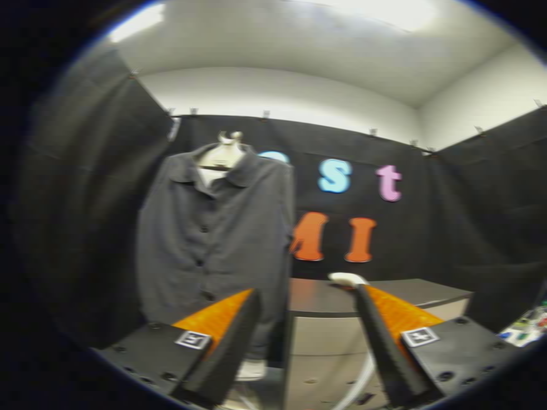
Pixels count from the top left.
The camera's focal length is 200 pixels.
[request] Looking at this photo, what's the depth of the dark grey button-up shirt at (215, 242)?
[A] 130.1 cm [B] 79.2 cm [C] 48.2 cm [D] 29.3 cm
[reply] [C]
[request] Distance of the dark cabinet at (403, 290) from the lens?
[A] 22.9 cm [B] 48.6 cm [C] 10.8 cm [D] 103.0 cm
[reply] [B]
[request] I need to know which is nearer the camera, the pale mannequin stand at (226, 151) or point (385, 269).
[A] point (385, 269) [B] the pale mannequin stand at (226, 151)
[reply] [B]
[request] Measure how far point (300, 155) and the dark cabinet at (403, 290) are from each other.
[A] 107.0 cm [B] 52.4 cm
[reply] [A]
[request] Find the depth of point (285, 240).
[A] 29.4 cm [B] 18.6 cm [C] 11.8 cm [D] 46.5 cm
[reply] [D]
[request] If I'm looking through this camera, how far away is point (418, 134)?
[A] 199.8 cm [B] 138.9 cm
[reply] [A]
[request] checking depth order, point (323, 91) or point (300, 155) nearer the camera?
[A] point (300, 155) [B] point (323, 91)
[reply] [A]
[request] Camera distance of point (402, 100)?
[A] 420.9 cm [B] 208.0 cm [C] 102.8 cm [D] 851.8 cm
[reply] [B]
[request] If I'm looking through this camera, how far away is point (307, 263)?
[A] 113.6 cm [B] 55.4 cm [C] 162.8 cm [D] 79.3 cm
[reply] [A]
